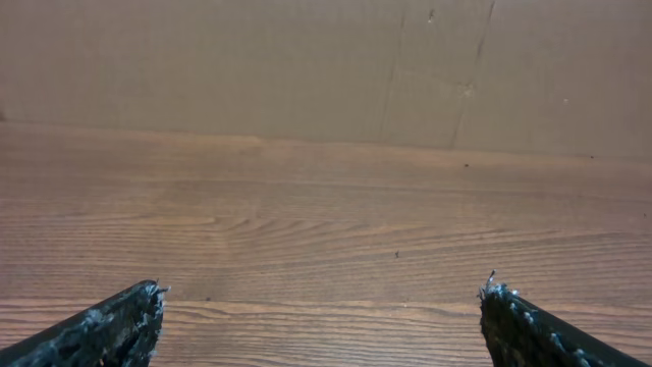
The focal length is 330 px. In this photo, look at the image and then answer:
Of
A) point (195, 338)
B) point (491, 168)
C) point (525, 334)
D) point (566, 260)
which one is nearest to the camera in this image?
point (525, 334)

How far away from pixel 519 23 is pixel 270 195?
50.2 centimetres

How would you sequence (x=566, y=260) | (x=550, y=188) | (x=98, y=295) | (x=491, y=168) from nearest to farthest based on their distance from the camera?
(x=98, y=295) < (x=566, y=260) < (x=550, y=188) < (x=491, y=168)

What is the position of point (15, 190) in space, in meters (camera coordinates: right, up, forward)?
(-0.384, -0.007, 0.405)

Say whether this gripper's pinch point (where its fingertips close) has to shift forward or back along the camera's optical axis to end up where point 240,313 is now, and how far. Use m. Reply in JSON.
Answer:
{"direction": "forward", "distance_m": 0.190}

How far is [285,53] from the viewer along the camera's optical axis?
550mm

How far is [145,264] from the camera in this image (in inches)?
12.65

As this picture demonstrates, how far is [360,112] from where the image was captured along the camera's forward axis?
1.985 ft

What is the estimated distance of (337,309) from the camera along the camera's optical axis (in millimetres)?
297

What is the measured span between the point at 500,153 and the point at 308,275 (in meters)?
0.510

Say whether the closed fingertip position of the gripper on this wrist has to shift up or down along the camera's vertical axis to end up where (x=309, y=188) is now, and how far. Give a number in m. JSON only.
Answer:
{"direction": "up", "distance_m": 0.028}

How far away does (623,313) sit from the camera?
0.325 metres

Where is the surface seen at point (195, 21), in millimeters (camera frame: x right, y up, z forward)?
(-208, 256, 518)

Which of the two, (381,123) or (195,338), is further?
(381,123)

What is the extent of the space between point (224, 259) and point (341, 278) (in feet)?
0.397

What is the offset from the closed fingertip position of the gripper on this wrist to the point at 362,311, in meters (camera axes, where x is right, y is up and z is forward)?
(0.033, -0.081, 0.203)

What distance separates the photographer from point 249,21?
1.717ft

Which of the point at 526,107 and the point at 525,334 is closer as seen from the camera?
the point at 525,334

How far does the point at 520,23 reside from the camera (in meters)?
0.552

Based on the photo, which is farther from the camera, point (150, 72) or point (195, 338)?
point (150, 72)

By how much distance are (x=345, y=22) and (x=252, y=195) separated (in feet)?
1.048

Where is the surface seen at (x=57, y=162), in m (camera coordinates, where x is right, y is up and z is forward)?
(-0.387, 0.031, 0.471)

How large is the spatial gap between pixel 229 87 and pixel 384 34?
276 mm

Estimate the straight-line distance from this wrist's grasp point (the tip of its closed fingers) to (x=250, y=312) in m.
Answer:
0.217

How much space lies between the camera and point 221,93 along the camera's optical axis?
0.572 metres

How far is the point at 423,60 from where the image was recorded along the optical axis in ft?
1.872

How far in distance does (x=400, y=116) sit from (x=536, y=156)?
29.3 centimetres
